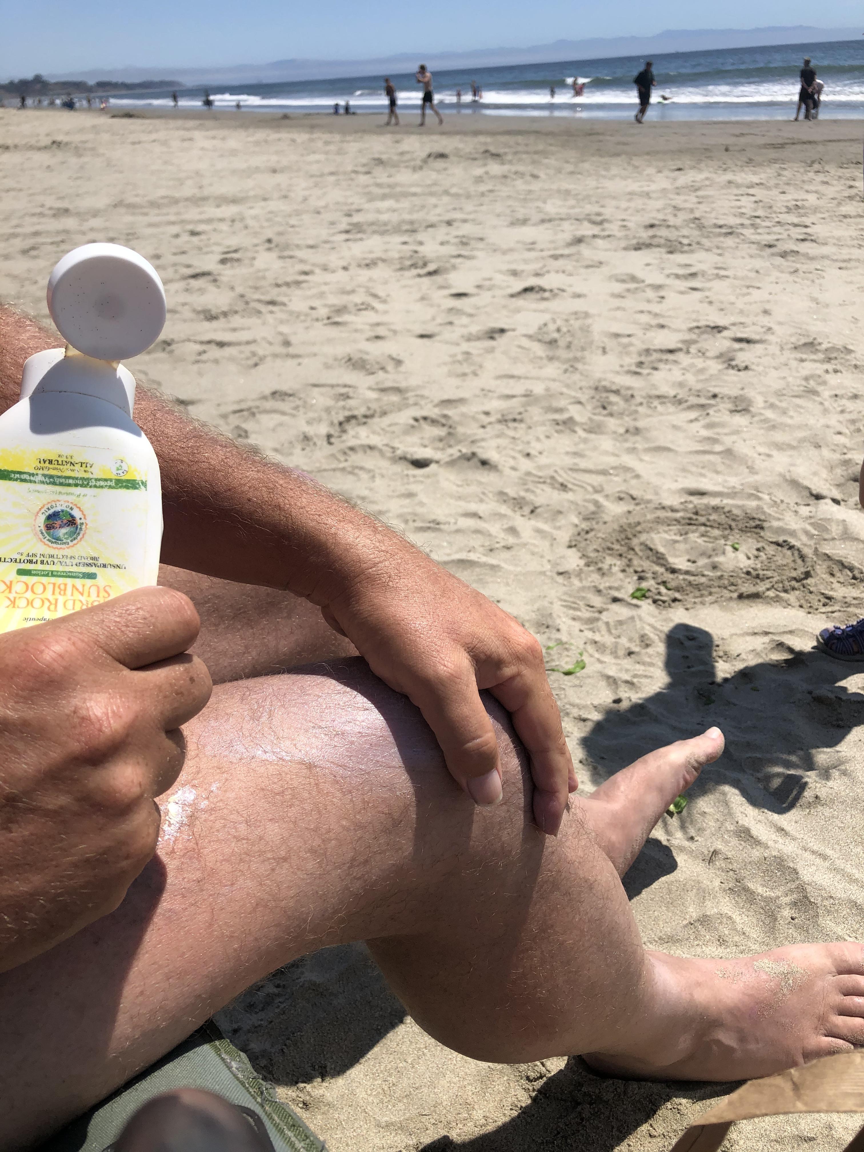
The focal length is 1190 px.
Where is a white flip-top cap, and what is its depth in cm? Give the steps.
Location: (106, 301)
Opposite edges: (61, 259), (152, 342)
Size in pixels = √((152 − 61)² + (342 − 259)²) = 123 px
Actual size ≈ 3.7 cm
Distance from the camera = focal length × actual size / size in pixels = 1190 × 3.7 / 123 = 35.8 cm
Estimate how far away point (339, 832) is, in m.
0.381
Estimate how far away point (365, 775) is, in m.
0.392
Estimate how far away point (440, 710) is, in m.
0.394
